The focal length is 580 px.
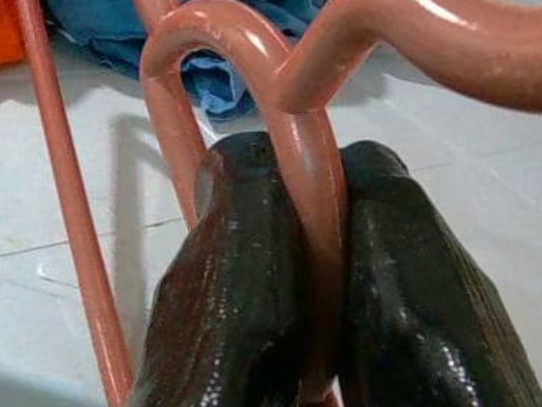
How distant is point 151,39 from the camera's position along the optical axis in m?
0.109

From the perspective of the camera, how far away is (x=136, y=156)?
225 mm

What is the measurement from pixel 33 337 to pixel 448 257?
12.6 centimetres

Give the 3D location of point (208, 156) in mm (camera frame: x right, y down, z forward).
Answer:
(-9, -7, 85)

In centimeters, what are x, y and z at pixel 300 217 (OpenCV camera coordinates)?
(0.3, 0.2, 7.0)

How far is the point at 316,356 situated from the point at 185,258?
0.022m

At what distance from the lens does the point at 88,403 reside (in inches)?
5.74

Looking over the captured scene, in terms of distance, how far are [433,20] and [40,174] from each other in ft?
0.593

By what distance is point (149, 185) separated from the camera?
214 mm

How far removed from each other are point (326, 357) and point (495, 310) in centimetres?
2.2

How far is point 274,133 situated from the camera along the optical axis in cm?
7.3

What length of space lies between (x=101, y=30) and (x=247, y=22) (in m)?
0.206

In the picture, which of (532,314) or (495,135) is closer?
(532,314)

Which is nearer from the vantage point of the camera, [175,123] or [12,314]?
[175,123]

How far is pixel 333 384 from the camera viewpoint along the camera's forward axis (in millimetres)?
84

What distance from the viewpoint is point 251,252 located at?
62mm

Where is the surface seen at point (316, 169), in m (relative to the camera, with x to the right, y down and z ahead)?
(0.005, -0.004, 0.070)

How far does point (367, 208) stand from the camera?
0.231 ft

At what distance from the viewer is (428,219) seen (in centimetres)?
6.9

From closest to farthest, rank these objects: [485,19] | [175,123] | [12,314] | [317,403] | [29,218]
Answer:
1. [485,19]
2. [317,403]
3. [175,123]
4. [12,314]
5. [29,218]

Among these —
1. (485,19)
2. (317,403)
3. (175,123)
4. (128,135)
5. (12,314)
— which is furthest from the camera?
(128,135)

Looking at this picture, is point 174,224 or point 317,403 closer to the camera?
point 317,403
